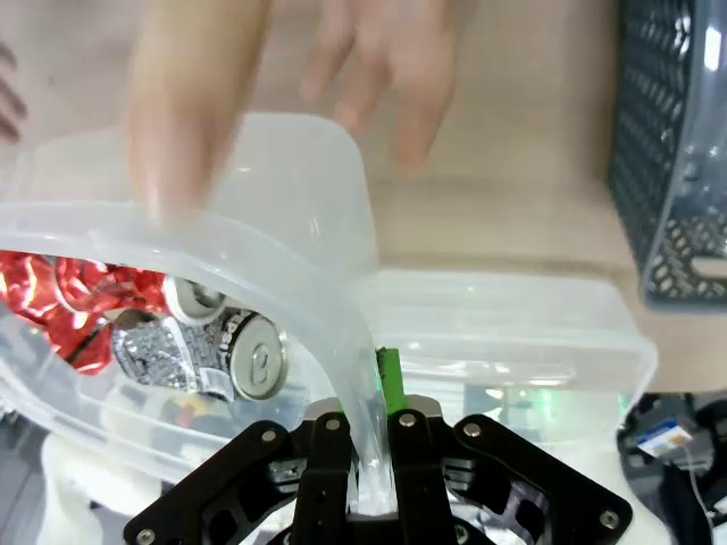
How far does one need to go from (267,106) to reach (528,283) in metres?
0.286

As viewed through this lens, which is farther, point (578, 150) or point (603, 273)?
point (603, 273)

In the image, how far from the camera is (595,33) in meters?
0.223

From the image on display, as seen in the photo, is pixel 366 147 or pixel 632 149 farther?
pixel 366 147

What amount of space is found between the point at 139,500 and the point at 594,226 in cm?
76.5

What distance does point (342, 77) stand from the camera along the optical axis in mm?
288

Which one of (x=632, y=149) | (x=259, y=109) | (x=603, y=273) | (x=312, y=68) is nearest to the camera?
(x=632, y=149)

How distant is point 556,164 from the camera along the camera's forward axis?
0.299m

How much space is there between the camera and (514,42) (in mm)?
245

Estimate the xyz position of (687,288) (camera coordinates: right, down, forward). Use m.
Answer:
(0.225, 0.005, 0.225)

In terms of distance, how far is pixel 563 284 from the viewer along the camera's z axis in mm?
370

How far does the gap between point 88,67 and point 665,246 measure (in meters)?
0.536

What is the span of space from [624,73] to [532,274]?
0.674 feet

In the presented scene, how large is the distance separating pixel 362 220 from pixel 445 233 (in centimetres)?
7.5

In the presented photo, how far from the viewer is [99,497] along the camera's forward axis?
544 mm

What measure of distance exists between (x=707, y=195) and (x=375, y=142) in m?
0.302

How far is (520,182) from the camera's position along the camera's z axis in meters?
0.316

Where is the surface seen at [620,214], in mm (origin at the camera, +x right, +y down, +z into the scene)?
(191, -50, 264)

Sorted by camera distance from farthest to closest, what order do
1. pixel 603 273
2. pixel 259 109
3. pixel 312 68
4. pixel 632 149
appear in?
pixel 603 273
pixel 259 109
pixel 312 68
pixel 632 149

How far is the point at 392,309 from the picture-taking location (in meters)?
0.389

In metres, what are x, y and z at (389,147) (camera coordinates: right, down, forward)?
(0.020, -0.107, 0.319)

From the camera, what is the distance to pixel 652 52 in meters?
0.174
